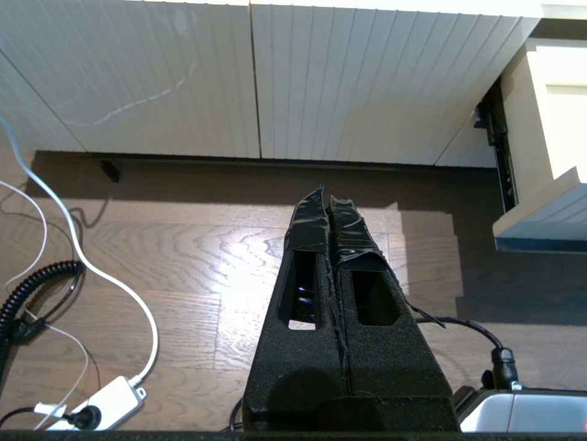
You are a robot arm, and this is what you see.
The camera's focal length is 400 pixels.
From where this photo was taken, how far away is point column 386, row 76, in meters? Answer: 0.500m
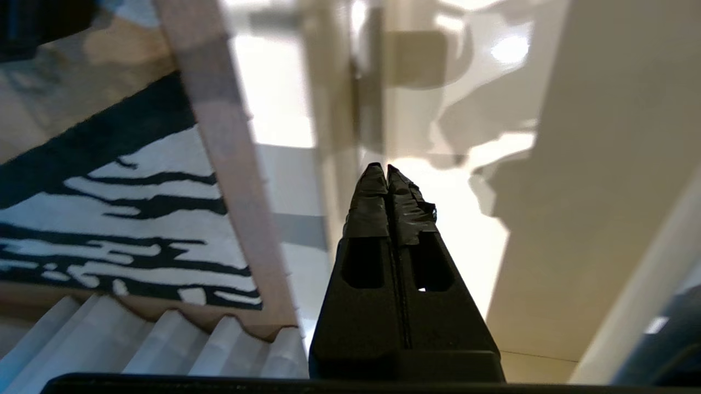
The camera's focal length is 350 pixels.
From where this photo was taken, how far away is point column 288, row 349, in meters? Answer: 0.860m
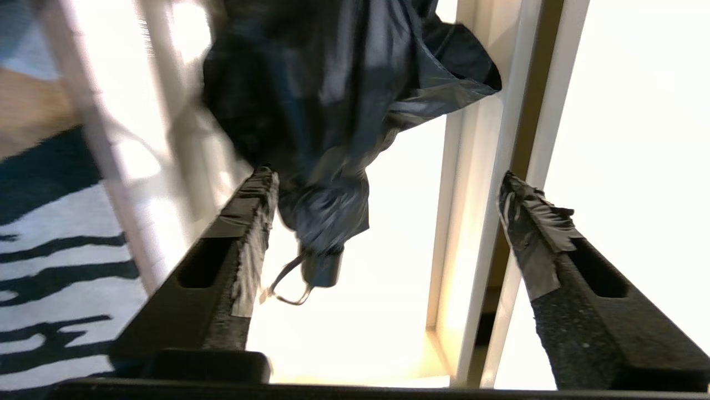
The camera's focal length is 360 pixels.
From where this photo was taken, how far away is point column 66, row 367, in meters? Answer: 0.711m
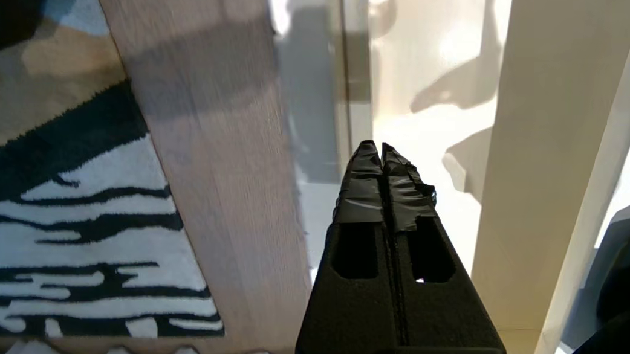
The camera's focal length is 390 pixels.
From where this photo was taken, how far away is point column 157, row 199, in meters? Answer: 0.703m
